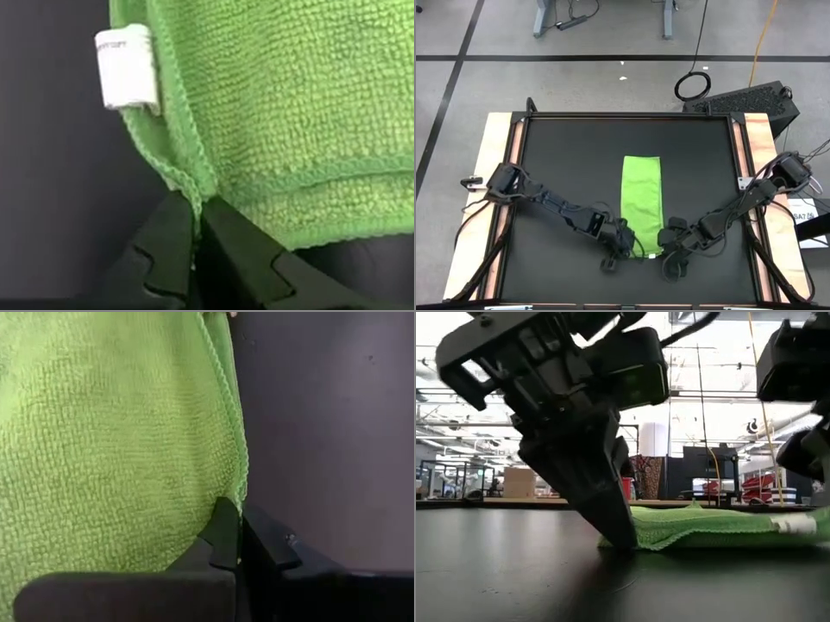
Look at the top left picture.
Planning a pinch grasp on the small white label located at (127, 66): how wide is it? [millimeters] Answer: My estimate is 15mm.
